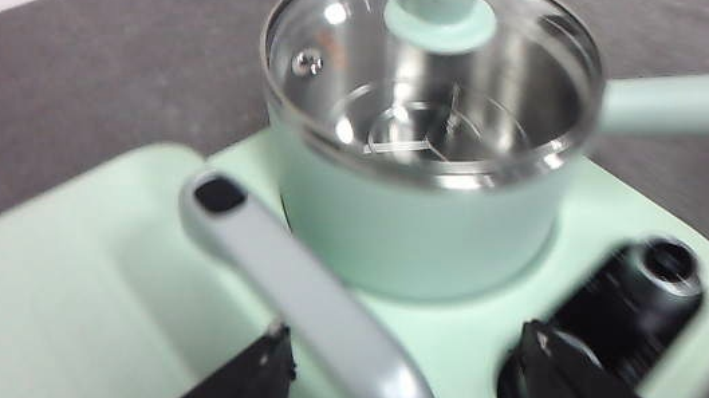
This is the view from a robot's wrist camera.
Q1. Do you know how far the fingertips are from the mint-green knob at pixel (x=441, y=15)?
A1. approx. 16.1cm

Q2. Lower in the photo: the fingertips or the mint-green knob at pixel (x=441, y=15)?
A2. the fingertips

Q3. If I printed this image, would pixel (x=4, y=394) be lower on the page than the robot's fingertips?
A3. yes

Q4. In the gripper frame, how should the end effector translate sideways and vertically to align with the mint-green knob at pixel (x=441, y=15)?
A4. right by 1.4cm / up by 5.3cm

